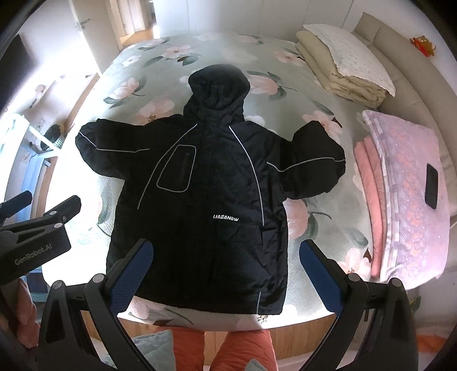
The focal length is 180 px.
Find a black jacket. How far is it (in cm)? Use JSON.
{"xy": [210, 178], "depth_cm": 56.1}
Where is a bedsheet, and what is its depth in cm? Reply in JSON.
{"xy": [143, 86], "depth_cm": 73.3}
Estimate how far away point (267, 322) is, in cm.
43.0
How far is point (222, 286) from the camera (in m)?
0.45
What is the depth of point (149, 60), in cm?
83.7
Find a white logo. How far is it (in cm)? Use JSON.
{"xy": [214, 217], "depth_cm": 51.7}
